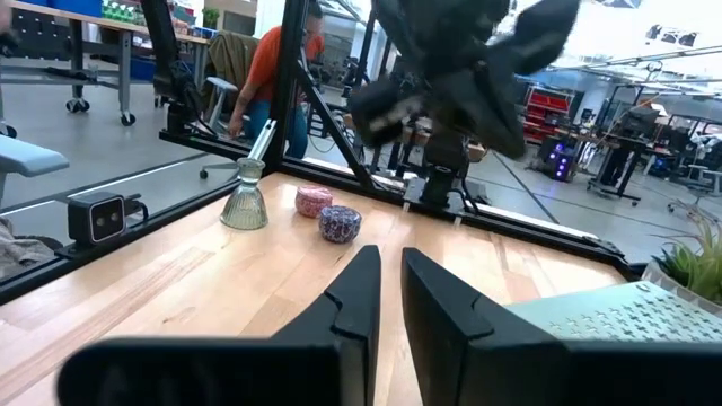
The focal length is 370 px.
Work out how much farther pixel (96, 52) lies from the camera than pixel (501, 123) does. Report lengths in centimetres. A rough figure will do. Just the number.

300

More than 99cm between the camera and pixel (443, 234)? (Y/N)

N

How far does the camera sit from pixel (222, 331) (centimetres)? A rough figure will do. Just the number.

33

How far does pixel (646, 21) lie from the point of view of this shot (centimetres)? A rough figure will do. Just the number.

414

